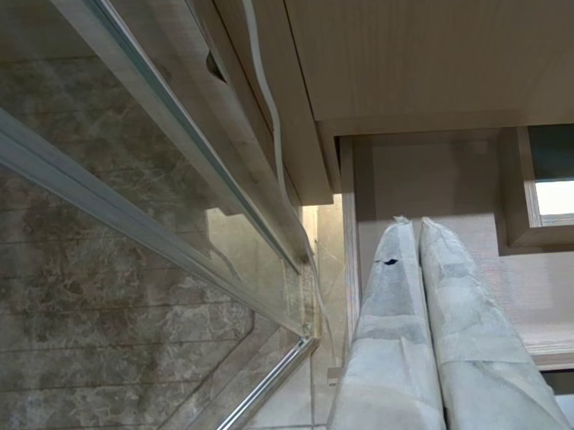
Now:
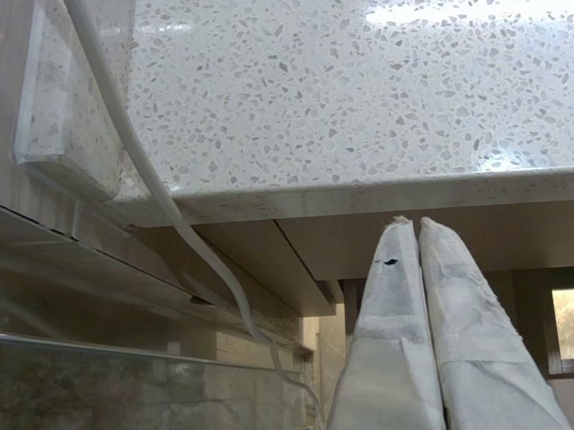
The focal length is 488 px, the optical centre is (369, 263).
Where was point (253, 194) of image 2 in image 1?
out of view
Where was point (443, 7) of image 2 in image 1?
out of view
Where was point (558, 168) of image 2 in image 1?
out of view
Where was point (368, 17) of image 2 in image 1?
out of view
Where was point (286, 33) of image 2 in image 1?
out of view
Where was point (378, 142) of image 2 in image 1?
out of view
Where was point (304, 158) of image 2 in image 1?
out of view
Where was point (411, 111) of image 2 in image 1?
out of view
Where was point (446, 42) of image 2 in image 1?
out of view
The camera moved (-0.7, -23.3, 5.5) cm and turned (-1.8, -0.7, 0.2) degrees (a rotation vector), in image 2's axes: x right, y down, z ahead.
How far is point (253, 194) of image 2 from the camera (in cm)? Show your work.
Same point in image 1: out of view, so can't triangulate
Estimated depth ≈ 21.9 cm
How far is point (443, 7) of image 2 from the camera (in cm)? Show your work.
Same point in image 1: out of view, so can't triangulate
Estimated depth ≈ 23.7 cm
